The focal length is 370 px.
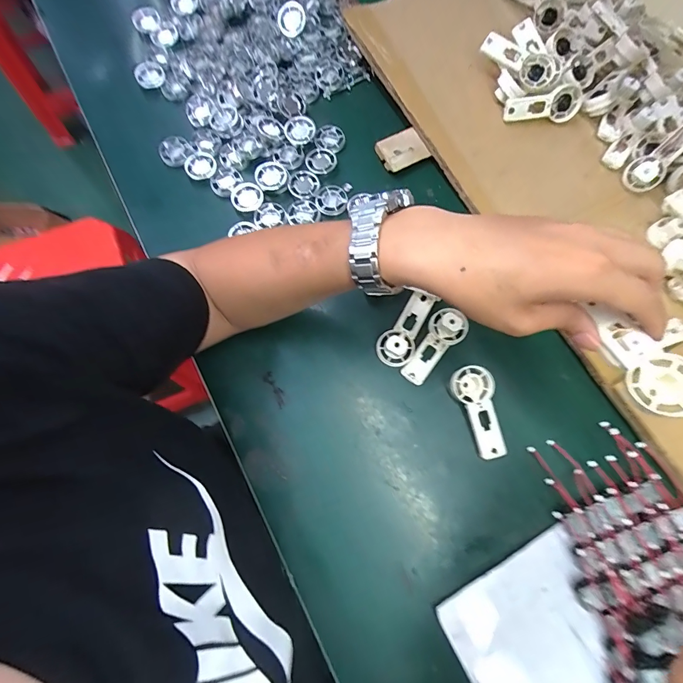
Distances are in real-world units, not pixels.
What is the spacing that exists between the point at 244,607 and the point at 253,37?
67.7 cm

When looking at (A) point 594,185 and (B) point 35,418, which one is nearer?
(B) point 35,418

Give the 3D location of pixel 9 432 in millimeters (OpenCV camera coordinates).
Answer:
(-166, 46, 186)

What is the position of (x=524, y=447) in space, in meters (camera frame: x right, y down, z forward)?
(0.188, 0.110, 0.382)

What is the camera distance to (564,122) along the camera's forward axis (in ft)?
1.57

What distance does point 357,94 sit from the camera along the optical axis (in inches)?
20.34

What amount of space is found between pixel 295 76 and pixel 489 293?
1.524 ft

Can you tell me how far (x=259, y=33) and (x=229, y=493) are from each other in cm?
59.1

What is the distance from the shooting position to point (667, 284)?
1.382 ft

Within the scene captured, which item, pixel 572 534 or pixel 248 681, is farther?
pixel 572 534

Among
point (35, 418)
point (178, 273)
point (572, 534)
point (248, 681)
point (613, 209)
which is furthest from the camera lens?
point (613, 209)

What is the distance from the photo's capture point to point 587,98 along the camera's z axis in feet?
1.54

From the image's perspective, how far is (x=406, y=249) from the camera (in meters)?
0.23

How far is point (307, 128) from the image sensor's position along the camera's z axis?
473mm

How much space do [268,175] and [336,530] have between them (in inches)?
16.23

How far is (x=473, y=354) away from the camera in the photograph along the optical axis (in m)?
0.41

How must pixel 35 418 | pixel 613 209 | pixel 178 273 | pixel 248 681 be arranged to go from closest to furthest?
pixel 35 418
pixel 248 681
pixel 178 273
pixel 613 209

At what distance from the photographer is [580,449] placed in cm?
37.2

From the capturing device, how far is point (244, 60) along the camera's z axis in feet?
1.64

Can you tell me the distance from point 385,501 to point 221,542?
0.16m

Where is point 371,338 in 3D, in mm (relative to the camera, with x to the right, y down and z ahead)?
(34, -3, 416)

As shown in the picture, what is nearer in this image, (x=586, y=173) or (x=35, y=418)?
(x=35, y=418)

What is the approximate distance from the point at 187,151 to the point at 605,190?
21.04 inches
